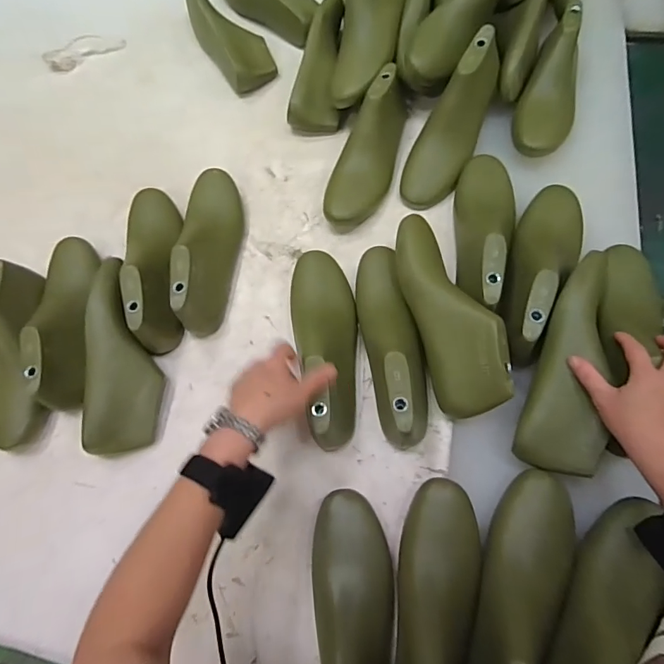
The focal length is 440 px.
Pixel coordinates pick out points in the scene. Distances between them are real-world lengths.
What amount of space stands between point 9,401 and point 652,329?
810 millimetres

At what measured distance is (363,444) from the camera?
0.546 m

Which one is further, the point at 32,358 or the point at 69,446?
the point at 69,446

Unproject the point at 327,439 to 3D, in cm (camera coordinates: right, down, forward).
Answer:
(-0.5, 11.7, 48.7)

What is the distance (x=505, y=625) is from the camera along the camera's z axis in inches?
16.29

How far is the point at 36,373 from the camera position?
0.547m

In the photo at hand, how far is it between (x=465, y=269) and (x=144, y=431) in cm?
47.1

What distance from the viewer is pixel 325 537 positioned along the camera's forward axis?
49.4 cm

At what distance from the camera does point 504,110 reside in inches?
26.68

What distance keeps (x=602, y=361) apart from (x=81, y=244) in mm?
724

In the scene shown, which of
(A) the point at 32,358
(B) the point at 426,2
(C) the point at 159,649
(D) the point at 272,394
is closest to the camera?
(C) the point at 159,649

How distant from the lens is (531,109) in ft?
2.098

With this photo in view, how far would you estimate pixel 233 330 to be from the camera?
24.64 inches

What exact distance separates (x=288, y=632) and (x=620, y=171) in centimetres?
75.5

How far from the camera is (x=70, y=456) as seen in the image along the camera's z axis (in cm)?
60.0

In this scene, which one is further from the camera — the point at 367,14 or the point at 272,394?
the point at 367,14

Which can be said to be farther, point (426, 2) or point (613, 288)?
point (426, 2)

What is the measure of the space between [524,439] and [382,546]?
0.634ft

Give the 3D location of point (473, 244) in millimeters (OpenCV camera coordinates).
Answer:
(190, -118, 587)

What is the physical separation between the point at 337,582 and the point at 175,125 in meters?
0.755

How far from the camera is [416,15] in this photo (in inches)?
27.42

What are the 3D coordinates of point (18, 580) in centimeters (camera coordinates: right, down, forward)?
(-39.7, 31.4, 56.6)

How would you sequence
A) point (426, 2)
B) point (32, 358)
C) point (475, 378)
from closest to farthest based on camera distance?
point (475, 378) < point (32, 358) < point (426, 2)
